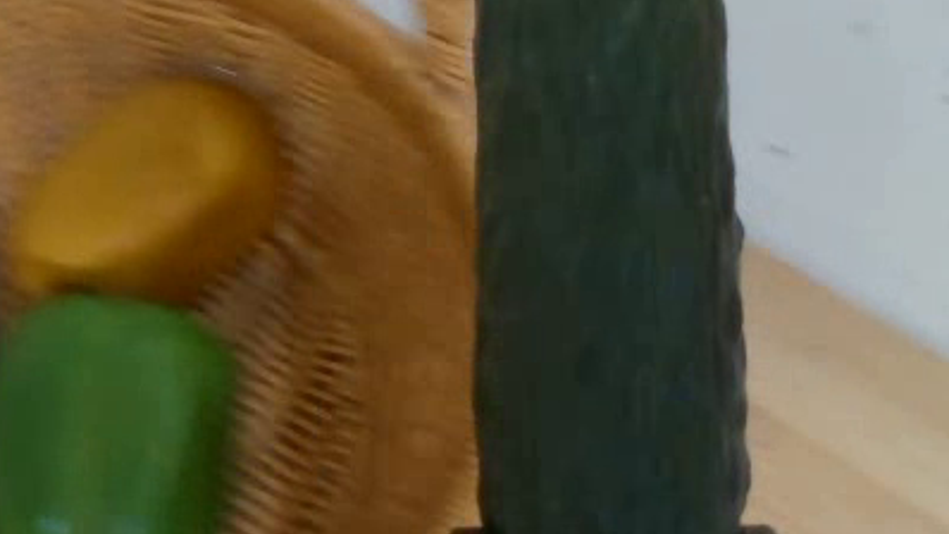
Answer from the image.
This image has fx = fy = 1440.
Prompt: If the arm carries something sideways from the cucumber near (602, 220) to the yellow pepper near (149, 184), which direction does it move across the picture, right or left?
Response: left

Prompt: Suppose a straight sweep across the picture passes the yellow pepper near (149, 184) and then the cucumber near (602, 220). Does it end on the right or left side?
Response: right

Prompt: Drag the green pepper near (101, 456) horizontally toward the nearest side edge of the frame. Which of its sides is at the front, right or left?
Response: left

